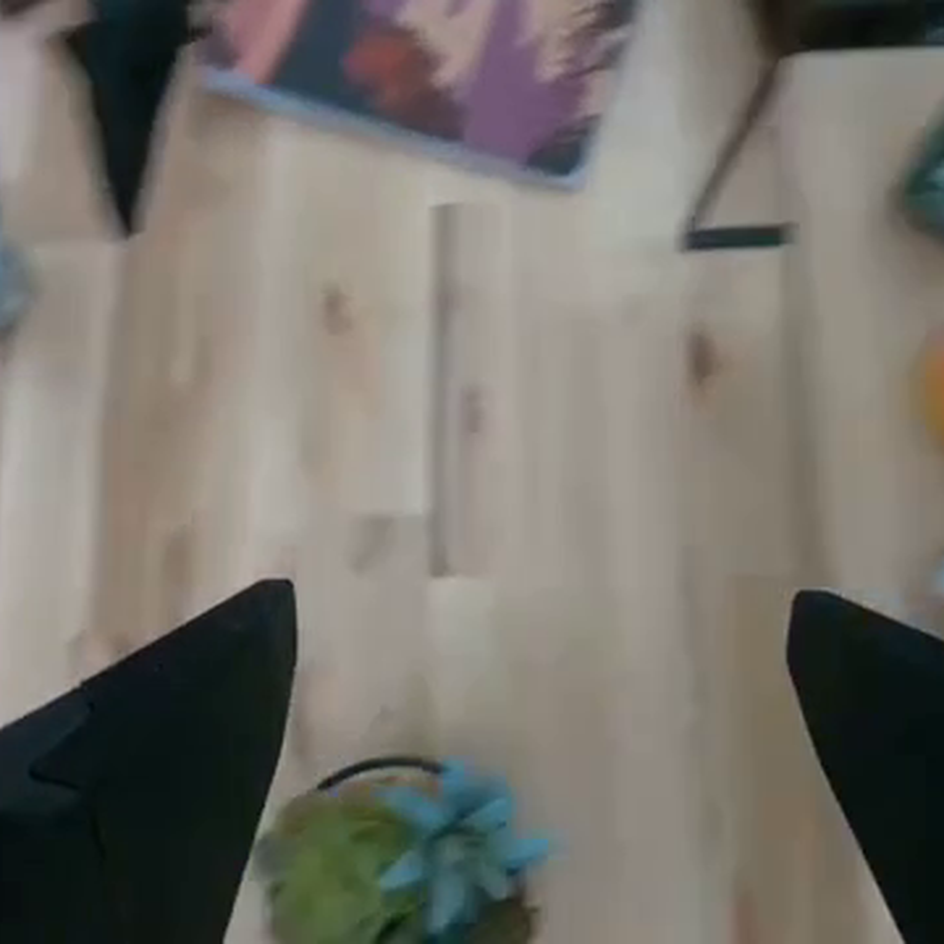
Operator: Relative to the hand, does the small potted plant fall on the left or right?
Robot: left
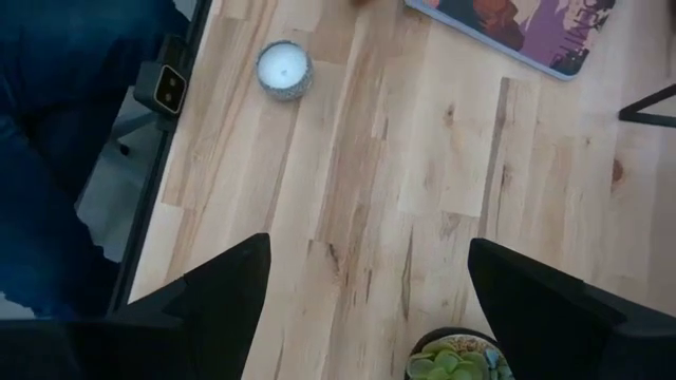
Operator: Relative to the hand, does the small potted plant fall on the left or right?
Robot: right
